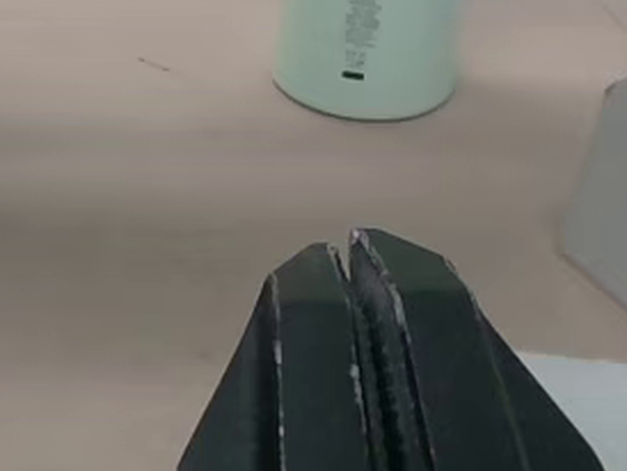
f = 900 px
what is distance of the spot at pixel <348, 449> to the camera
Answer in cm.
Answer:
Roughly 6.6 centimeters.
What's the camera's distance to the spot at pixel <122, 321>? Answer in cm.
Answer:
Roughly 26.8 centimeters.
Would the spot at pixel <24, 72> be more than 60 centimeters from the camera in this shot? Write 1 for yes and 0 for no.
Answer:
0
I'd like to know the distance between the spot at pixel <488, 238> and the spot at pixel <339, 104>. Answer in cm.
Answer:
Roughly 8.8 centimeters.
